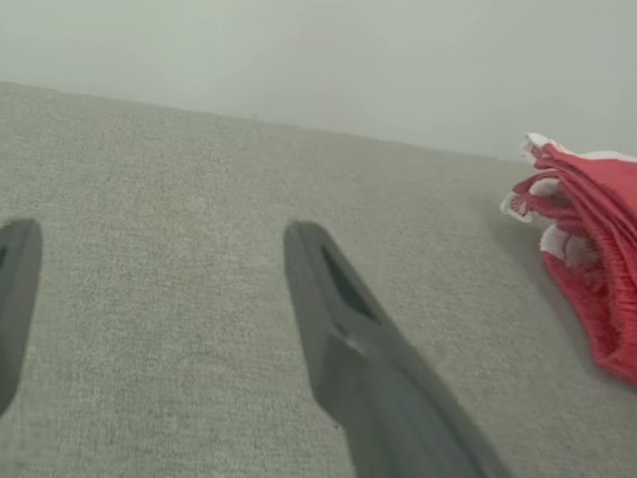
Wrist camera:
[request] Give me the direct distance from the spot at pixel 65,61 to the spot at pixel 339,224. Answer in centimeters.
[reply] 37.5 centimeters
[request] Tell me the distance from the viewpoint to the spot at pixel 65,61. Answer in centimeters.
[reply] 55.5 centimeters
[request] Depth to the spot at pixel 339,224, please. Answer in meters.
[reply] 0.334 meters
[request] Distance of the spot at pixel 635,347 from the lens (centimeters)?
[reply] 28.5 centimeters
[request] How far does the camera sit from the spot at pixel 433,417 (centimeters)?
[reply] 7.8 centimeters
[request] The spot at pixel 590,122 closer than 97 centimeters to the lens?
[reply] Yes
